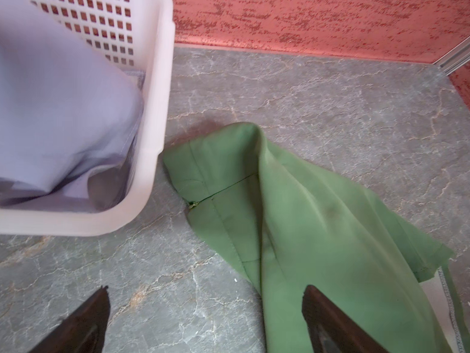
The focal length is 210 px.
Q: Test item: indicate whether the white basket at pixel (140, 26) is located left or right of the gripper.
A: left
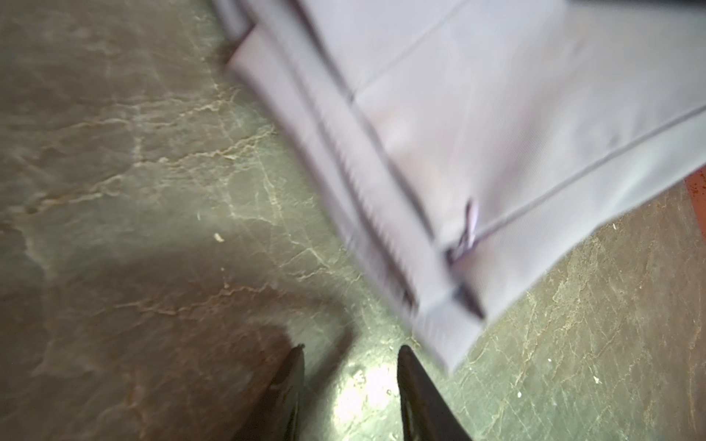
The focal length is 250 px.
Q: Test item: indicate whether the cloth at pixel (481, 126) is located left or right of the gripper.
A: right
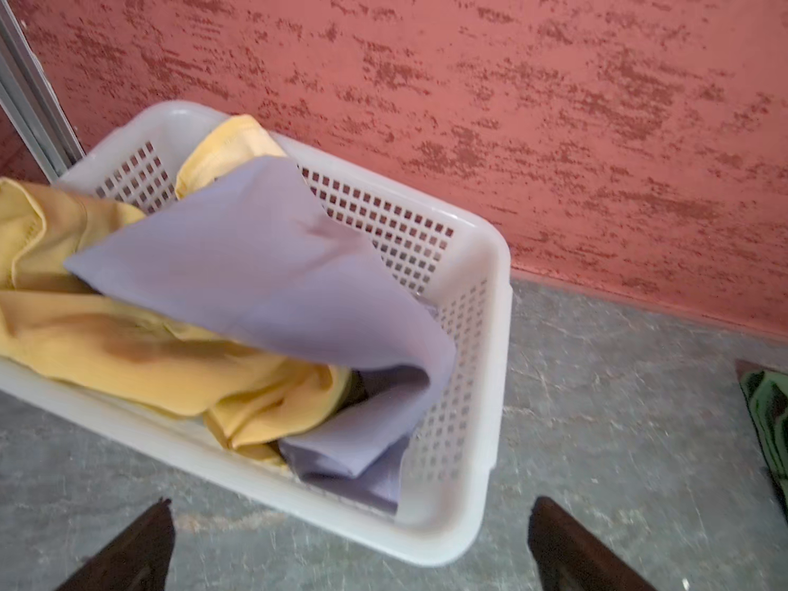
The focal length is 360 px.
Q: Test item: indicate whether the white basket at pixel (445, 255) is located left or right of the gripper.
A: right
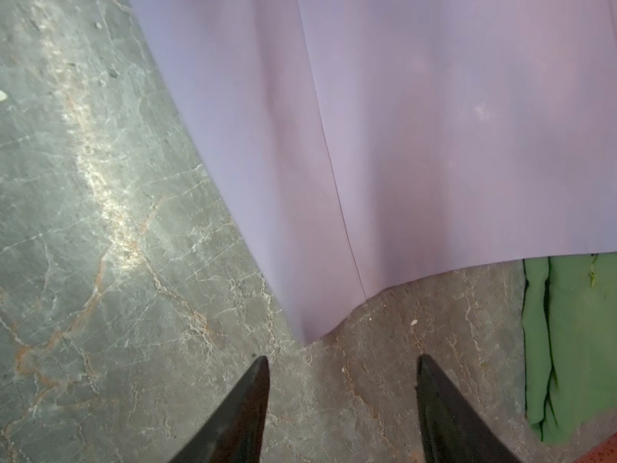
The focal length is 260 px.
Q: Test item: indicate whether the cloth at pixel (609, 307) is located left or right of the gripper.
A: right
